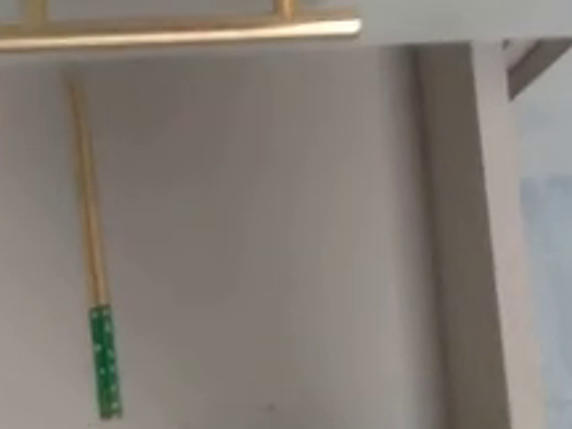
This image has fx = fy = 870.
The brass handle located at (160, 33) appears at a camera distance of 0.325 m.
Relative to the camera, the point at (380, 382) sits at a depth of 0.559 m.
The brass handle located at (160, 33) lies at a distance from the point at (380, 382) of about 0.311 m.
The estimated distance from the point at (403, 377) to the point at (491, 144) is 0.190 m.
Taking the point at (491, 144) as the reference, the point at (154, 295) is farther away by 0.124 m.
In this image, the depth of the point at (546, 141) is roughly 0.683 m.
